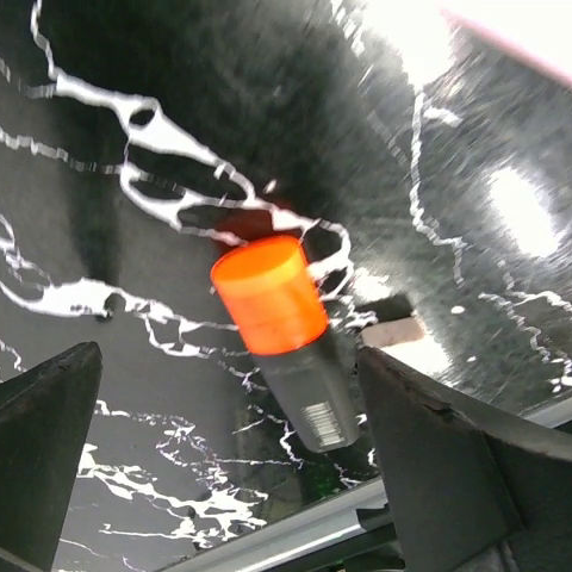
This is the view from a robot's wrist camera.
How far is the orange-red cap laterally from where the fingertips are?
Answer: Right: 1.0 centimetres.
